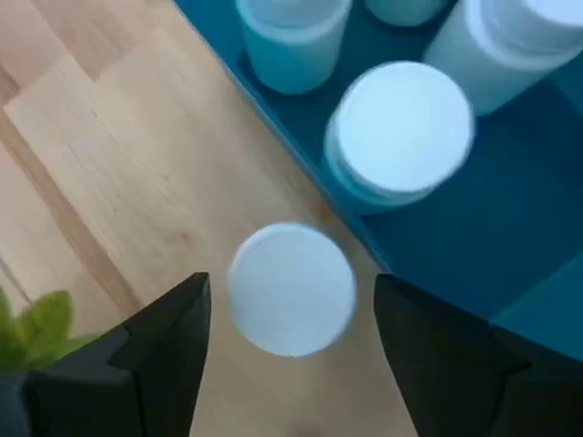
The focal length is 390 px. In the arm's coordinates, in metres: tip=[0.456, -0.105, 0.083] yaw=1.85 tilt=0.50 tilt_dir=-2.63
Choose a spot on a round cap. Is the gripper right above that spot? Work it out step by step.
Round cap: pixel (292, 277)
Spot straight below the gripper: (295, 290)
Error right in the picture ≈ 0.000 m
Error up in the picture ≈ 0.003 m
Picture right, in the arm's axes = (cos(yaw), sin(yaw)) = (cos(1.85), sin(1.85)) = (-0.276, 0.961)
Picture up, in the arm's axes = (-sin(yaw), cos(yaw)) = (-0.961, -0.276)
Move = error right · picture right + error up · picture up = 0.000 · (-0.276, 0.961) + 0.003 · (-0.961, -0.276) = (-0.003, -0.001) m
Goal = tip + move = (0.456, -0.105) + (-0.003, -0.001) = (0.453, -0.106) m
Length of the move = √((-0.003)² + (-0.001)²) = 0.003 m
Lined up (within 0.02 m)? 0.003 < 0.02, so yes
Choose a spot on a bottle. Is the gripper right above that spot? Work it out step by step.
Bottle: pixel (294, 28)
Spot straight below the gripper: (295, 290)
Error right in the picture ≈ 0.001 m
Error up in the picture ≈ 0.081 m
Picture right, in the arm's axes = (cos(yaw), sin(yaw)) = (cos(1.85), sin(1.85)) = (-0.276, 0.961)
Picture up, in the arm's axes = (-sin(yaw), cos(yaw)) = (-0.961, -0.276)
Move = error right · picture right + error up · picture up = 0.001 · (-0.276, 0.961) + 0.081 · (-0.961, -0.276) = (-0.078, -0.021) m
Goal = tip + move = (0.456, -0.105) + (-0.078, -0.021) = (0.378, -0.126) m
Length of the move = √((-0.078)² + (-0.021)²) = 0.081 m
Lined up (within 0.02 m)? 0.081 ≥ 0.02, so no
